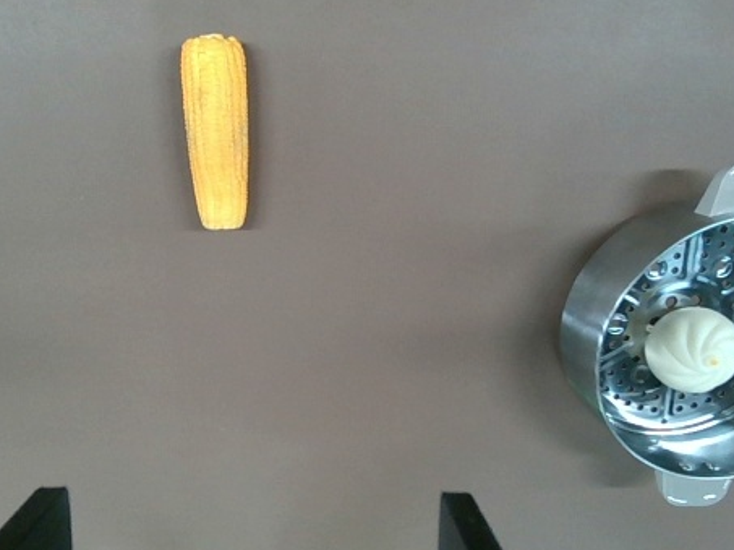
Please estimate the fingertips' distance from the corn. (in meters)
=> Roughly 0.378 m.
Would a move to the left bring the gripper in line with the steamer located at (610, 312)? Yes or no?
=> No
How far is the steamer from where the picture was taken? (in meters)
=> Its depth is about 0.503 m.
